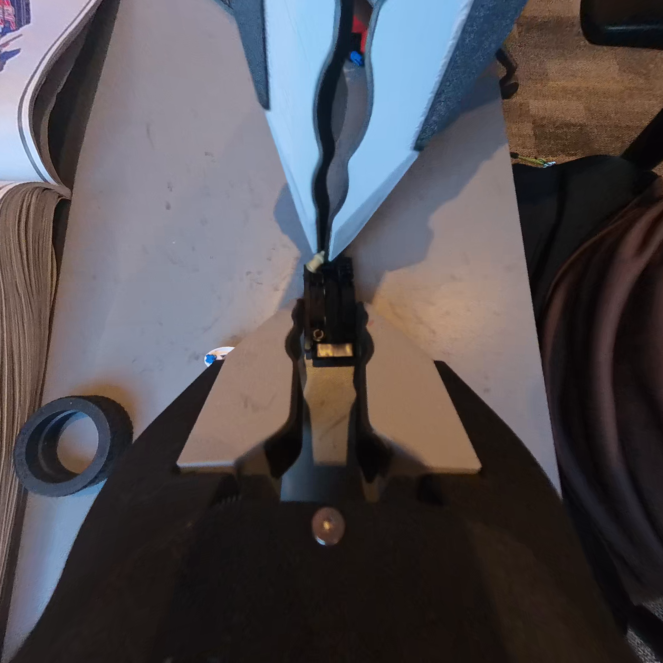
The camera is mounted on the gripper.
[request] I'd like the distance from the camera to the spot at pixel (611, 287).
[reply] 7.4 in
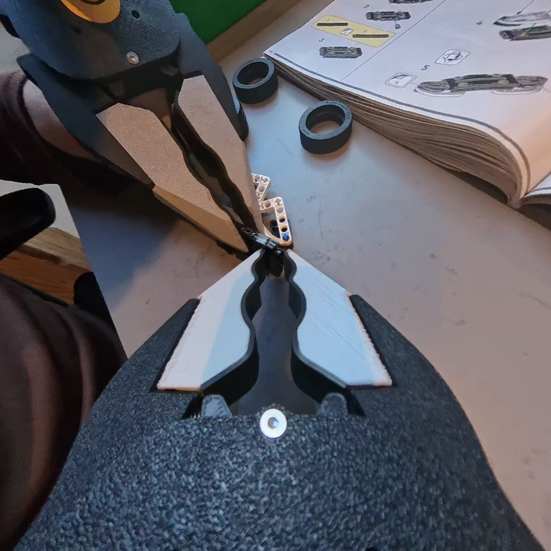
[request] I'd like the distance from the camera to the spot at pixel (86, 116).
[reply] 4.4 in
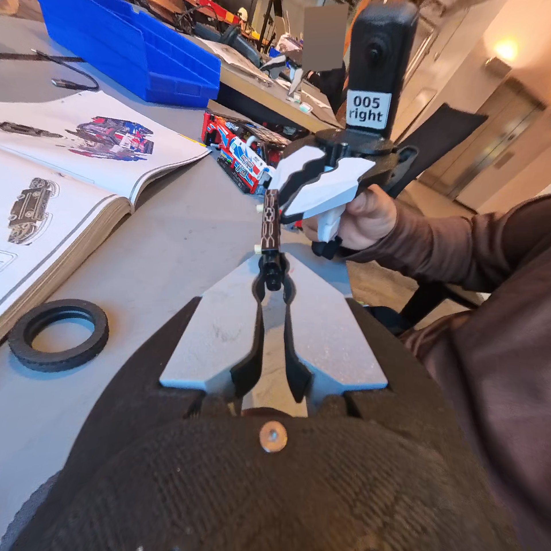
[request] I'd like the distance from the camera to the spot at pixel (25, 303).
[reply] 5.4 in
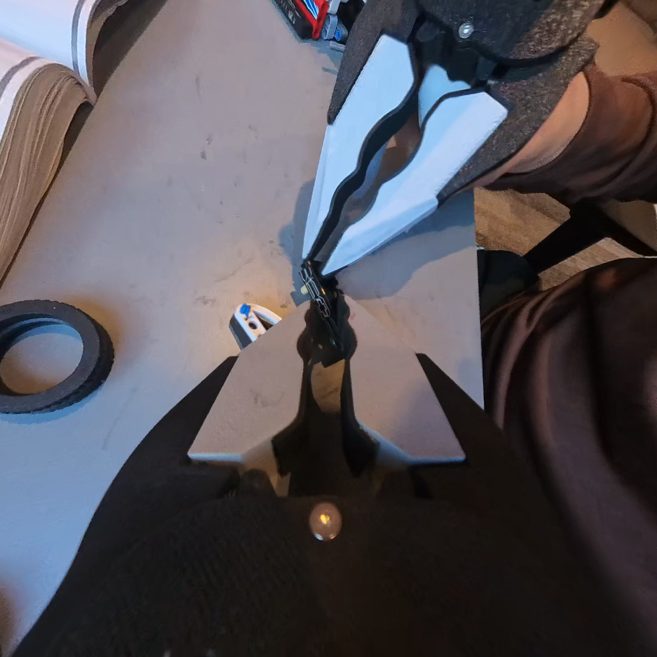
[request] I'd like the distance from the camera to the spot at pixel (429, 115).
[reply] 4.7 in
